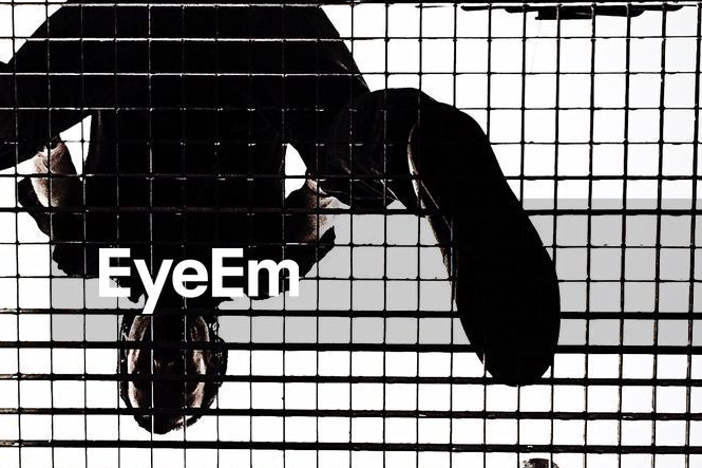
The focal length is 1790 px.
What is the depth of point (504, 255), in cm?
171.2
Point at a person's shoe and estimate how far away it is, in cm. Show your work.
Position in the image: (487, 246)
Edge pixels: (424, 97), (535, 381)
Apparent size = √((535 − 424)² + (381 − 97)²) = 305 px
True size ≈ 29.3 cm
Distance = focal length × true size ÷ apparent size = 1790 × 29.3 ÷ 305 = 172.0 cm
